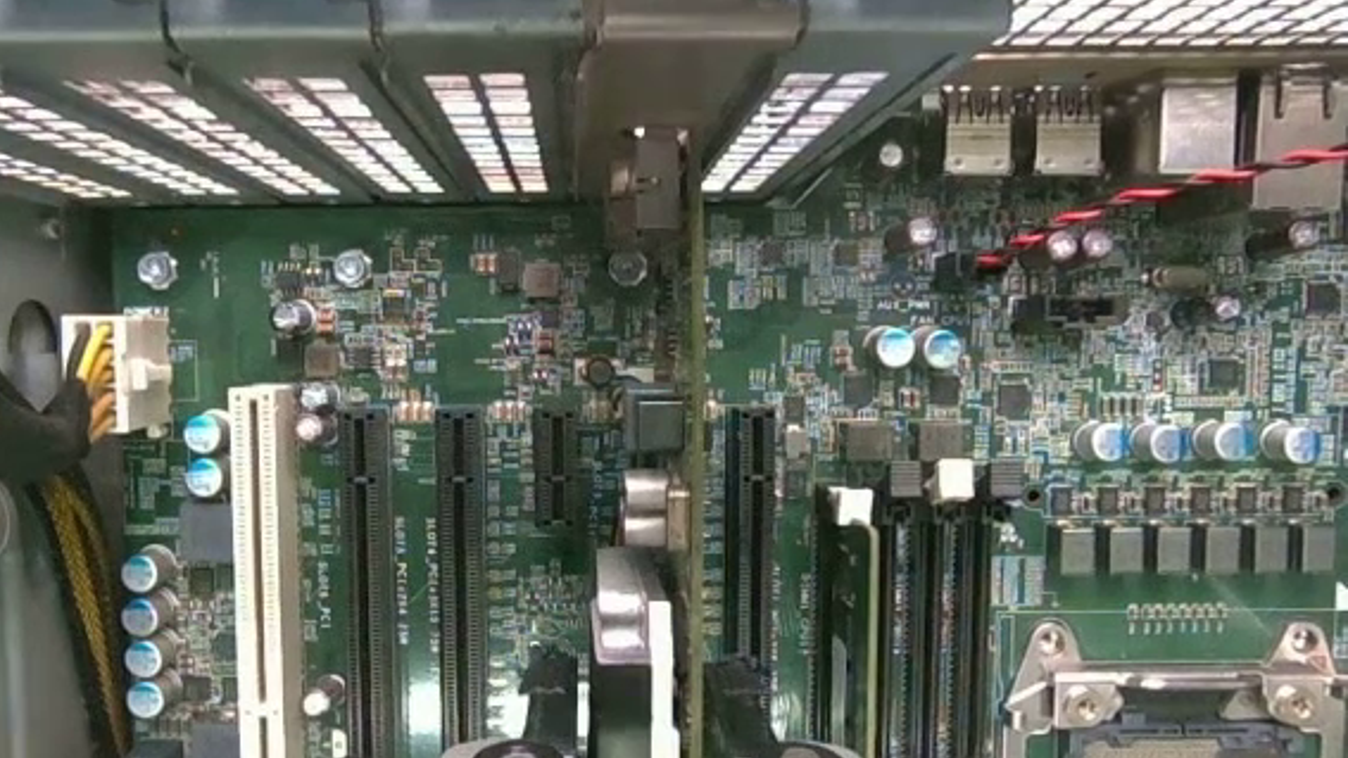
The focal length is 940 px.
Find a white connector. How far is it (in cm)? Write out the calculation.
Location: (141, 333)
Opposite edges: (117, 314), (117, 433)
Size in the image = 433 - 314 = 119 px
Actual size ~ 2.3 cm
Distance from the camera = focal length * actual size / size in the image = 940 * 2.3 / 119 = 18.2 cm
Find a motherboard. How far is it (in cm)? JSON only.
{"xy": [1018, 509], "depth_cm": 20.4}
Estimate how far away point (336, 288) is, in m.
0.201
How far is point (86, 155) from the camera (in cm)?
14.6
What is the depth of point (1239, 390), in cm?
20.2
